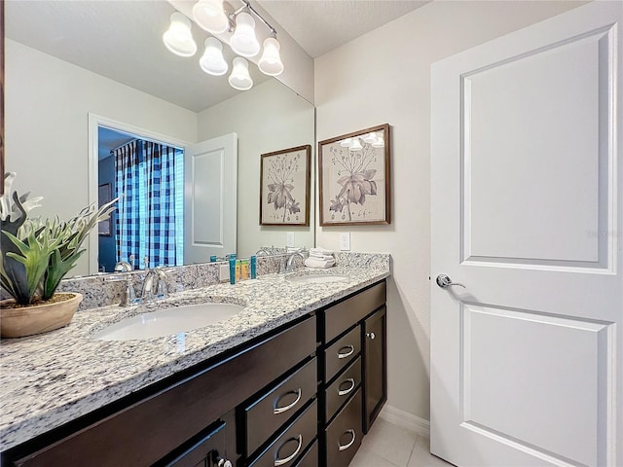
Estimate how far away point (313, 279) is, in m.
1.590
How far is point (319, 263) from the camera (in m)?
1.741
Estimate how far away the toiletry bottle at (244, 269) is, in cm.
139.8
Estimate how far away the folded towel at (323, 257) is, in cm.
176.3
